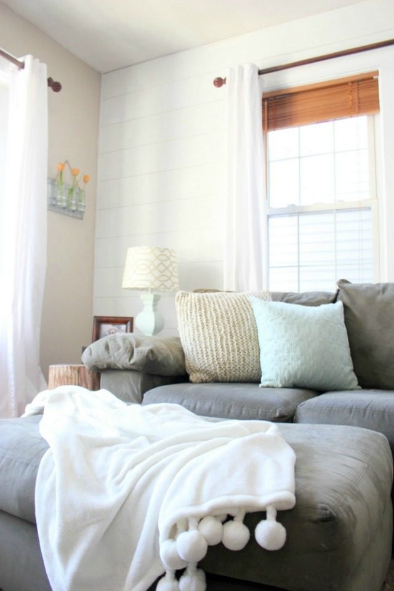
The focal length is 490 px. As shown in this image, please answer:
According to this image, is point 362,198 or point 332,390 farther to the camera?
point 362,198

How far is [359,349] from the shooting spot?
7.30ft

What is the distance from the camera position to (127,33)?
3.68 m

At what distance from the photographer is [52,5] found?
3.34 m

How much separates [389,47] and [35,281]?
2763 mm

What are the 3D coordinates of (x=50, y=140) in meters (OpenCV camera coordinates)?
(-1.11, -1.17, 3.71)

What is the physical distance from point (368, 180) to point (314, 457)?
2.61 meters

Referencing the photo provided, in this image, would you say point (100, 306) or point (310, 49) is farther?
point (100, 306)

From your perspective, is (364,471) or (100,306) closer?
(364,471)

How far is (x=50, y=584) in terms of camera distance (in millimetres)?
1036

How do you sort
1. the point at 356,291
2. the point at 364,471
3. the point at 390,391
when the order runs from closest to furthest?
the point at 364,471 → the point at 390,391 → the point at 356,291

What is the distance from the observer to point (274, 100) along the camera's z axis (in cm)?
357

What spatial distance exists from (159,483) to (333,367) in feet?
4.19

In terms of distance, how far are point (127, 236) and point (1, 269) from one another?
3.78ft

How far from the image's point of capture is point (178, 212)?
151 inches

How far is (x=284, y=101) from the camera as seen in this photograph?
11.6ft

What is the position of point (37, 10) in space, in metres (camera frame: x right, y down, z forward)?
(-1.10, -1.97, 3.39)

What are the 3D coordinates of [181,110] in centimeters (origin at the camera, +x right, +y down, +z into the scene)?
(-12, -146, 389)

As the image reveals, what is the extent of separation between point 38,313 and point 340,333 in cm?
206

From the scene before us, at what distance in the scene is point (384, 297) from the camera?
2266mm

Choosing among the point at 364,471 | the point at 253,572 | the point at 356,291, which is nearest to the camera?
the point at 253,572

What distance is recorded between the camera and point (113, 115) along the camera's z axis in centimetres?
418

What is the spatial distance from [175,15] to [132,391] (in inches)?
107
